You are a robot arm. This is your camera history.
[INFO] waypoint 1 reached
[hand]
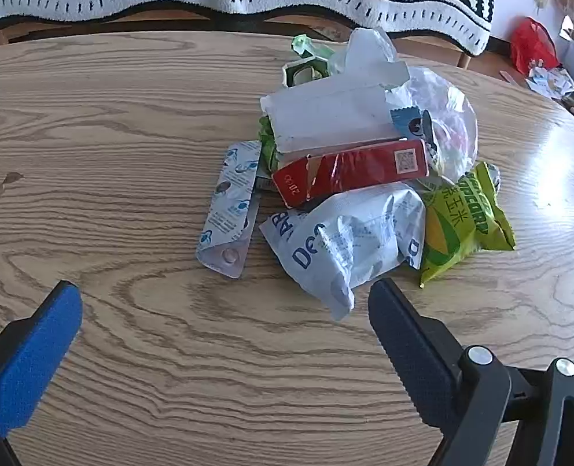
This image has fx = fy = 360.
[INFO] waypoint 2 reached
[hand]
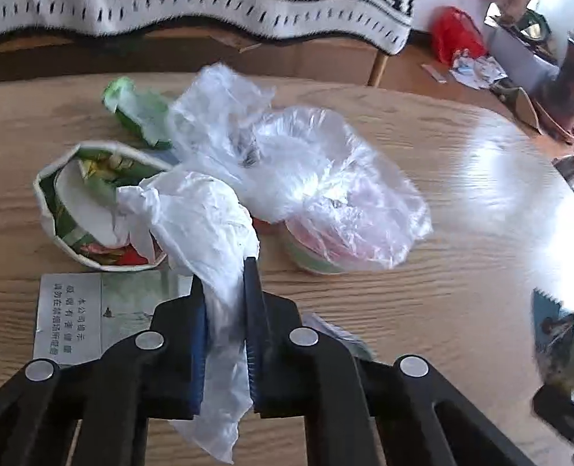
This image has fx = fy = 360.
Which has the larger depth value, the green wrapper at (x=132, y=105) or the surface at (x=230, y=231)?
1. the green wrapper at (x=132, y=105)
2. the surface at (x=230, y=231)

1. the green wrapper at (x=132, y=105)

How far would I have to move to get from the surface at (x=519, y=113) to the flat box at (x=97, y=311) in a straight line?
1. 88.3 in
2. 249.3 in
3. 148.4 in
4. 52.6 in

1. 88.3 in

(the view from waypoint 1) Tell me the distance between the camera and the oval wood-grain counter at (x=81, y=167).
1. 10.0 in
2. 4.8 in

1. 10.0 in

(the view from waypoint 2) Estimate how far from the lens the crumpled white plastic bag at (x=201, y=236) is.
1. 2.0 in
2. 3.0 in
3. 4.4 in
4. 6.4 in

3. 4.4 in

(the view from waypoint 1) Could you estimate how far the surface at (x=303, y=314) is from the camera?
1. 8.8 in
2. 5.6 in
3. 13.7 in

1. 8.8 in

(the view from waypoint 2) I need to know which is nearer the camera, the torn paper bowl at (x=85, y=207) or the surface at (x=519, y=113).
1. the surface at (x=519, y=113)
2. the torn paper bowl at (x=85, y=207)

2. the torn paper bowl at (x=85, y=207)

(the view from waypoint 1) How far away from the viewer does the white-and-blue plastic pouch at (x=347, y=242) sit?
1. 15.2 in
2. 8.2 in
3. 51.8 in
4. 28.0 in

2. 8.2 in

